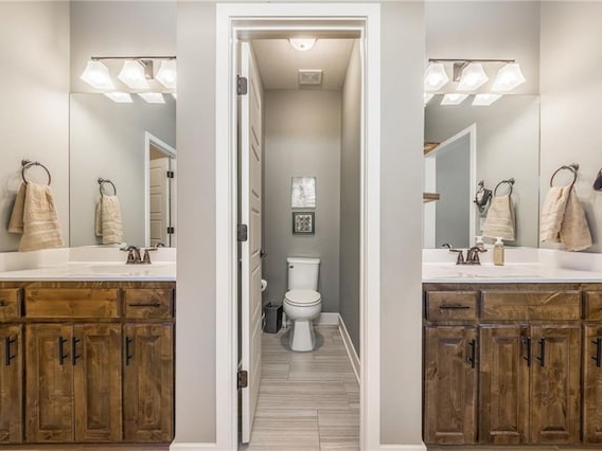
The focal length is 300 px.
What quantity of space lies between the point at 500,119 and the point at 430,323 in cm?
162

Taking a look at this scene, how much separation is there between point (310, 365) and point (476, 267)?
57.4 inches

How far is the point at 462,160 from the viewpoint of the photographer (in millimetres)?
2129

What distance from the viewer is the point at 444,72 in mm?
2101

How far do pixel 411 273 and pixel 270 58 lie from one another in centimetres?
232

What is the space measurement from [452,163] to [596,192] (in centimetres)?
79

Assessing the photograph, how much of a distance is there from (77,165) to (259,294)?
157 cm

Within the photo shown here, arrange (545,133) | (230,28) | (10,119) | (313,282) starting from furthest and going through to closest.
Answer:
(313,282) > (545,133) > (10,119) > (230,28)

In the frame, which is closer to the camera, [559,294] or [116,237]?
[559,294]

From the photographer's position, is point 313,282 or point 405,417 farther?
point 313,282

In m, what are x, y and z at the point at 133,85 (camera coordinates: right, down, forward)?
(-1.18, -0.99, 2.10)

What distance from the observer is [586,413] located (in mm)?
1443

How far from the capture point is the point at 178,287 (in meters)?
1.42

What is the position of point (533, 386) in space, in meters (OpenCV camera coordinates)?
(1.14, 0.79, 1.45)

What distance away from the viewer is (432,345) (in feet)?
4.74

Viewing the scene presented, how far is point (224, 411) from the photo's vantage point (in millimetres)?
1398

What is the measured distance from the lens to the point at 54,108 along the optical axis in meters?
1.96

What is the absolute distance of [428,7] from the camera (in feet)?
6.76

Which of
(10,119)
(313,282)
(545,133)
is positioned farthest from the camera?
(313,282)

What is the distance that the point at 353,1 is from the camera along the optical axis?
4.47 feet

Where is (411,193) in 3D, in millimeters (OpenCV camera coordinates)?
(526, -153, 1397)

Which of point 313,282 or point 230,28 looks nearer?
point 230,28

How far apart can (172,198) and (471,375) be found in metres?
2.04
